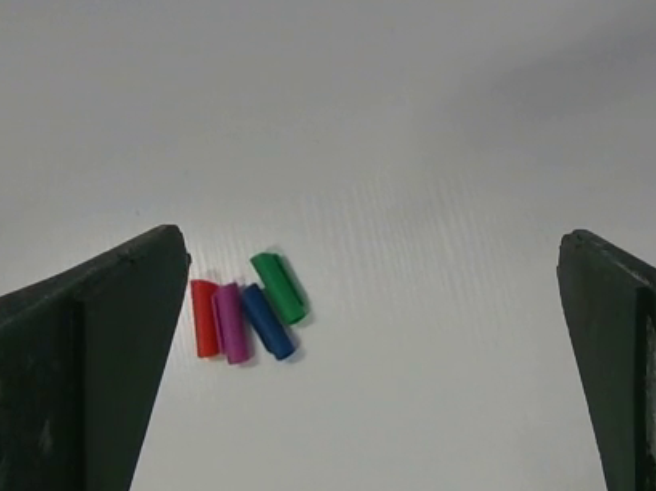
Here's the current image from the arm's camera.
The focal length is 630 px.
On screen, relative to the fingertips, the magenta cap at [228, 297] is lower.
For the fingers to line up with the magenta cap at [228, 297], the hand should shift 8.6 centimetres to the left.
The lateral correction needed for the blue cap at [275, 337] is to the left.
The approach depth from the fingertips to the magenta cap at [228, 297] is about 7.6 centimetres.
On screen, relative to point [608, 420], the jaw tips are higher.
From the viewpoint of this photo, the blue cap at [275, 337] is 32.4 centimetres away.
